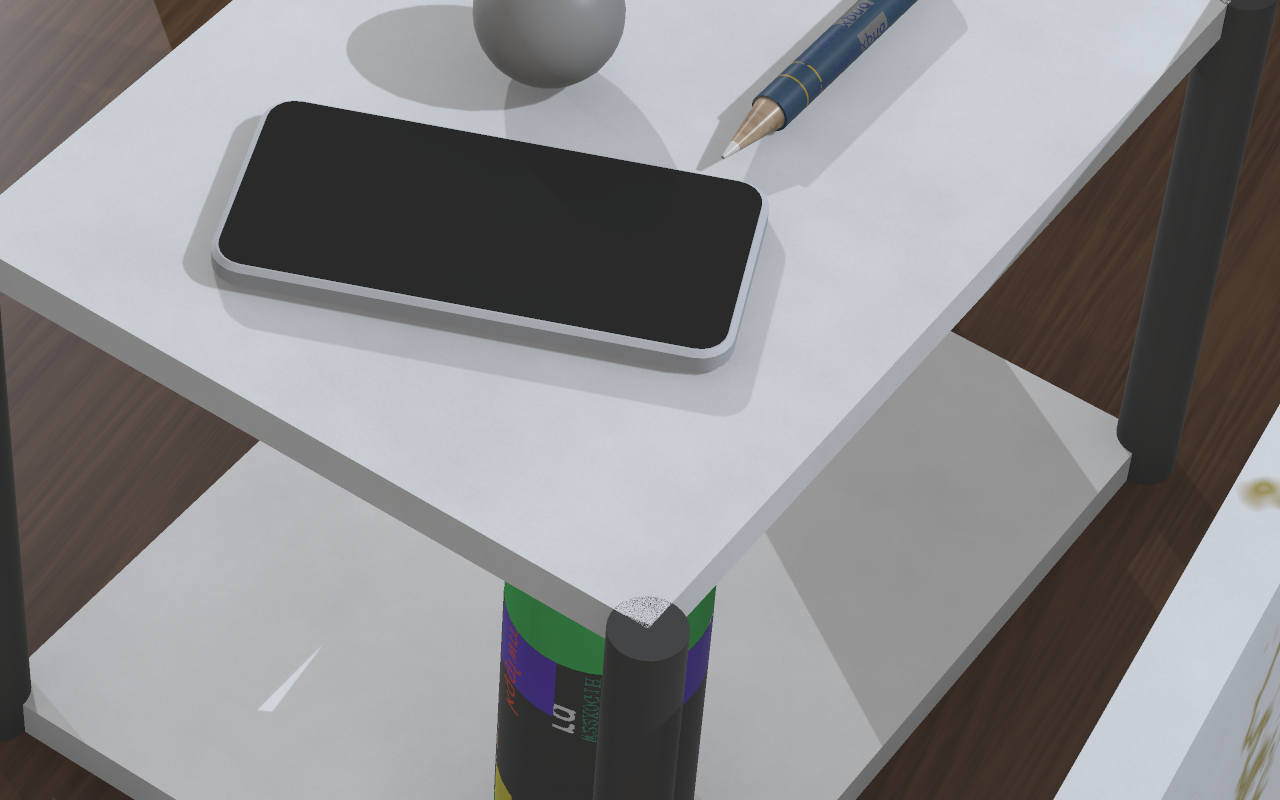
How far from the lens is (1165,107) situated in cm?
149.1

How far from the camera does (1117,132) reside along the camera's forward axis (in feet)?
3.877

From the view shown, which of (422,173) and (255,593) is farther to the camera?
(255,593)

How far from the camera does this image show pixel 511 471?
1075 millimetres

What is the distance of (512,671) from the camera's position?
3.840 feet

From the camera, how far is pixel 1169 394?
133.4 centimetres

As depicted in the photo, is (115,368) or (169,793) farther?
(115,368)

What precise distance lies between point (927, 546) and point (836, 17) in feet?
0.665

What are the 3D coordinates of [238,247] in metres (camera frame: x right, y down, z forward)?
(-0.107, -0.041, 1.113)

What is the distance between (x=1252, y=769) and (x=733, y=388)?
177 millimetres

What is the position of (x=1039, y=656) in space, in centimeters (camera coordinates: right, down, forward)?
(12.6, 8.1, 131.4)

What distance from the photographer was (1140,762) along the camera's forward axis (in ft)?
2.917

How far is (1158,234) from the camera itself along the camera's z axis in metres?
1.294

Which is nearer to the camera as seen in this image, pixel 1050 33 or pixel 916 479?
pixel 1050 33

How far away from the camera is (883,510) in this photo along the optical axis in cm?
133.5

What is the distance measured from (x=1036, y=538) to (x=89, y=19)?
404mm

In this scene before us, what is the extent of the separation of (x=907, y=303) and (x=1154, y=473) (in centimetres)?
26.1

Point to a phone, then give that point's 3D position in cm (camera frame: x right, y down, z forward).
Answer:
[493, 235], at (-3.9, -4.4, 112.2)
